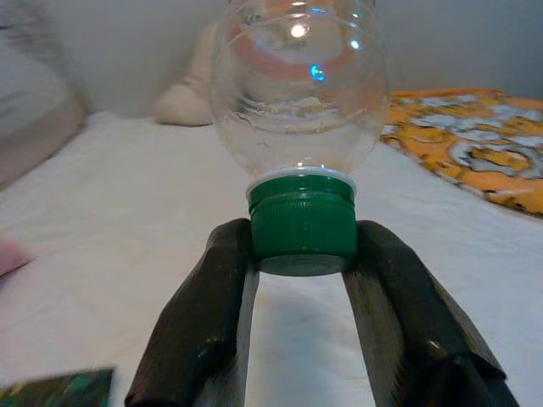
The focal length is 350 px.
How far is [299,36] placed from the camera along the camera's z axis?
0.108 m

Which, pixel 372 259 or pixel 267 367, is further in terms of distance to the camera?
pixel 267 367

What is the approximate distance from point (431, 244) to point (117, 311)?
1.232 feet

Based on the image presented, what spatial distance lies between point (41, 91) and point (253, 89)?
951mm

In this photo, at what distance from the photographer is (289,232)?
80mm

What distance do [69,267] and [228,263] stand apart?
15.68 inches

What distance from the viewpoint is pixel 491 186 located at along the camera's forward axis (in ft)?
1.894

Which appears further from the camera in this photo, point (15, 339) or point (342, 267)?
point (15, 339)

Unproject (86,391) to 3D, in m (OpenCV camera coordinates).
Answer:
(-0.136, 0.133, 0.245)

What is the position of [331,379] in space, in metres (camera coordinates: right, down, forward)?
(0.044, 0.139, 0.274)

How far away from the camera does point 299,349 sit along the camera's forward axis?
29.8cm

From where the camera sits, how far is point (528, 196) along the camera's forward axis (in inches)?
21.06

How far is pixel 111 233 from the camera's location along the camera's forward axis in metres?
0.463

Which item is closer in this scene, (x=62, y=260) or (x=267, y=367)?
(x=267, y=367)

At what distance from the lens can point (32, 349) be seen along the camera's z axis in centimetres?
28.9

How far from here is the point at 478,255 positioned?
0.426 meters

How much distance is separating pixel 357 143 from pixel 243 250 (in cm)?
5.6

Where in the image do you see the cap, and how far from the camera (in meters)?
(304, 224), 0.080 meters
